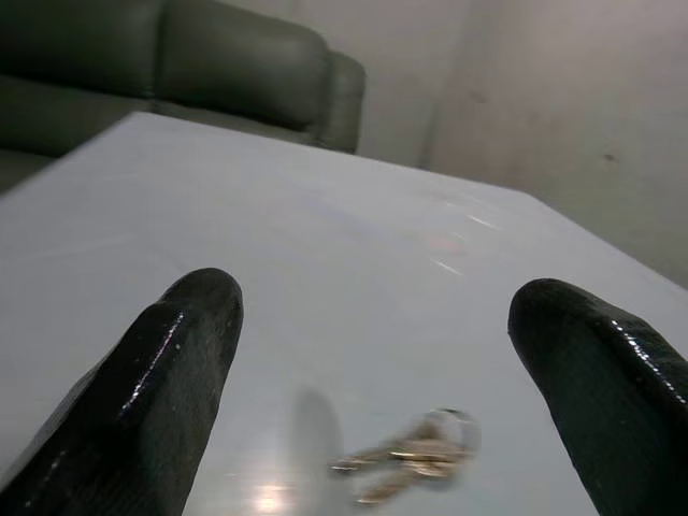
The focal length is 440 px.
Tell me the distance between the camera and the point at (320, 302). [cm] A rough figure will do. Just the number. Answer: 29
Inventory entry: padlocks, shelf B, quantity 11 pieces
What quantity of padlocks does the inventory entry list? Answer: The entry lists 11 pieces.
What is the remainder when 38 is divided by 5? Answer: The remainder is 3.
What depth would a depth sensor at the camera report for the keys located at (414, 457)? [cm] A rough figure will do. Just the number. Answer: 19
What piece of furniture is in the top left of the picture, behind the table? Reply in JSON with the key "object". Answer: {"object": "sofa"}
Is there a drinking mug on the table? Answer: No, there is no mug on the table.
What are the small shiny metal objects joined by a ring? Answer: They are a bunch of keys.
